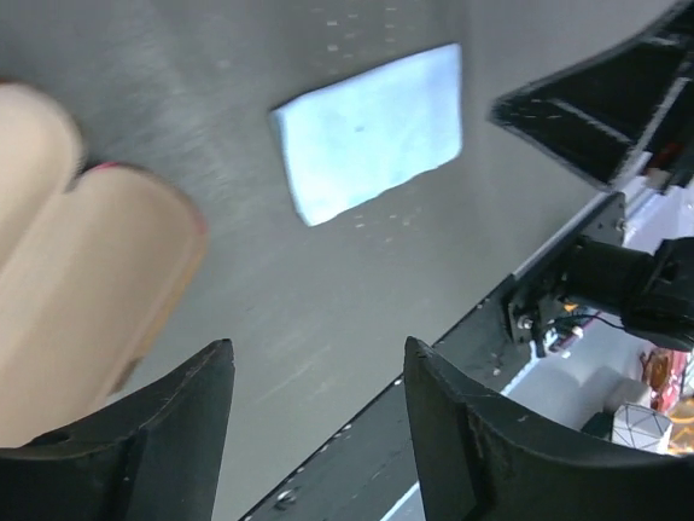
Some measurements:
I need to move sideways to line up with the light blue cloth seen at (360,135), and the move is 2.5 centimetres to the right.
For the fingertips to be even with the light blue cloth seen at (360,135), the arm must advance 16.8 centimetres.
